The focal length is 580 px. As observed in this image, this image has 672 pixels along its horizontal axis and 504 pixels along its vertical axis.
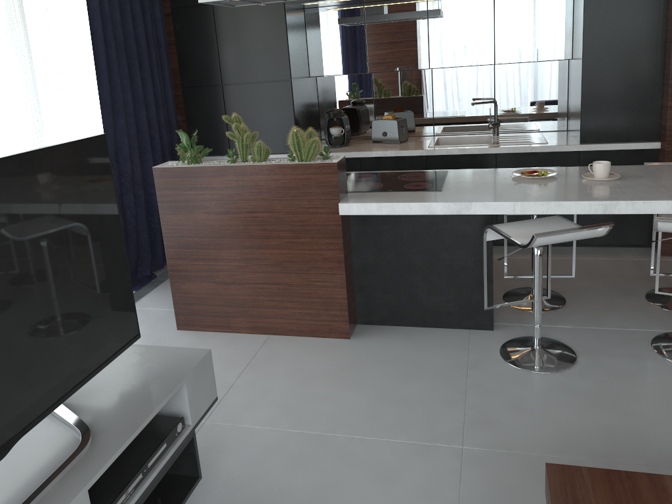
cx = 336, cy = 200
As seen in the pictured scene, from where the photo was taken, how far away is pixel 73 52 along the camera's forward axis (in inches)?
143

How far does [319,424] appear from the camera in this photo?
240cm

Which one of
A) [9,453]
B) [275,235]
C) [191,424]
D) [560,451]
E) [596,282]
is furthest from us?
[596,282]

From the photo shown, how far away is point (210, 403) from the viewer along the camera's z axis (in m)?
2.04

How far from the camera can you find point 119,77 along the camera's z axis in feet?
12.8

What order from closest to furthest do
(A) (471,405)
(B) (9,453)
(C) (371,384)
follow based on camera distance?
(B) (9,453)
(A) (471,405)
(C) (371,384)

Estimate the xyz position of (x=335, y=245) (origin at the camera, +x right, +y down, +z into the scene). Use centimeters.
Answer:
(-1, 23, 299)

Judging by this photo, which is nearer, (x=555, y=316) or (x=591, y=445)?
(x=591, y=445)

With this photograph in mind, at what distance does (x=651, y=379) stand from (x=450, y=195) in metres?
1.20

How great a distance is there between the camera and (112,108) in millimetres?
3847

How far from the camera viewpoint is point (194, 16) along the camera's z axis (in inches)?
175

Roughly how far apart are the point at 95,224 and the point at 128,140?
2396 millimetres

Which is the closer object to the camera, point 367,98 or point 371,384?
point 371,384

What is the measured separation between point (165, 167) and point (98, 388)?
1495mm

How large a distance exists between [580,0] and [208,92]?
2.79m

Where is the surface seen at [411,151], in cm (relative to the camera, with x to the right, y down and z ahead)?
(56, -36, 427)

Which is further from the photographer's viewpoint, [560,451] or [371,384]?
[371,384]

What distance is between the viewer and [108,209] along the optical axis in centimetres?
183

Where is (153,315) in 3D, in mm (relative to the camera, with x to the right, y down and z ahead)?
(-1134, 714, 3596)

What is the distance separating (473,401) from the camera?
2475 millimetres

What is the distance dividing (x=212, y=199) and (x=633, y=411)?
218 centimetres

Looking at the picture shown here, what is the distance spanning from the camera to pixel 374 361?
2856 millimetres

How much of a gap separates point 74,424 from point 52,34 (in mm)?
2549
